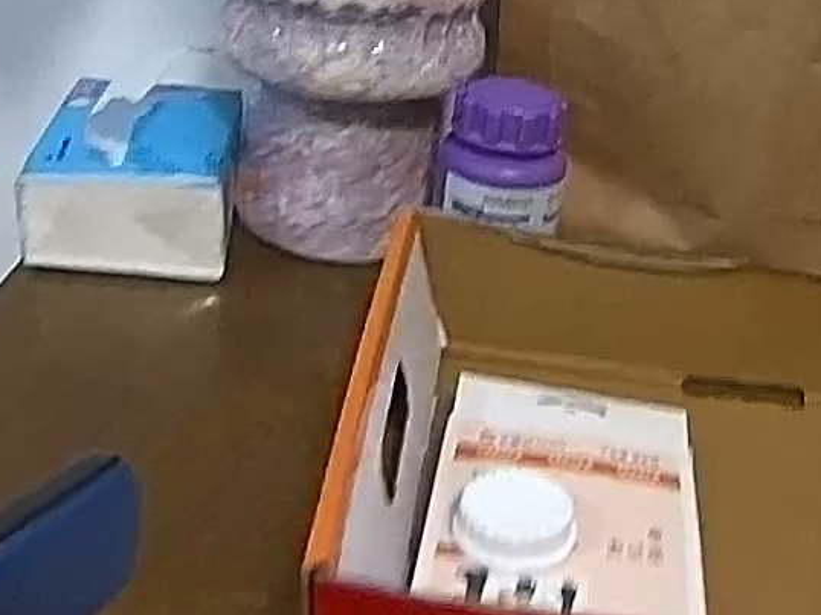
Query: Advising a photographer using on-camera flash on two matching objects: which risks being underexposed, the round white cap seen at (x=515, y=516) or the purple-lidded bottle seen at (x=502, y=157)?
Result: the purple-lidded bottle
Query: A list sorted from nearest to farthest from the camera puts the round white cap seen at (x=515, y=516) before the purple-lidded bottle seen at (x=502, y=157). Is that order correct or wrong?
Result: correct
